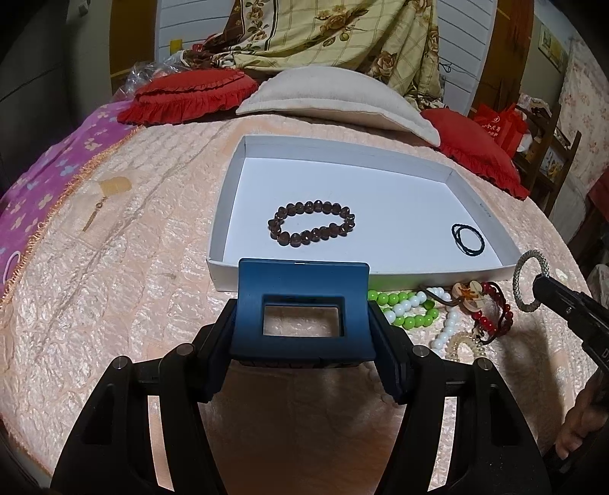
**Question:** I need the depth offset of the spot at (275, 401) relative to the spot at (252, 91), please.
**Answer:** -0.315m.

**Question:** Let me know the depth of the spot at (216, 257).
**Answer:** 0.157m.

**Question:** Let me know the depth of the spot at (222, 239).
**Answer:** 0.179m.

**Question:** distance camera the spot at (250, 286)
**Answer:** 0.107m.

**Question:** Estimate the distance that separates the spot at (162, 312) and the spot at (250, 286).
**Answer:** 0.085m.

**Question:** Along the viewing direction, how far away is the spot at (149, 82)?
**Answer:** 0.573m.

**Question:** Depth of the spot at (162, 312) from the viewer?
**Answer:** 0.140m.

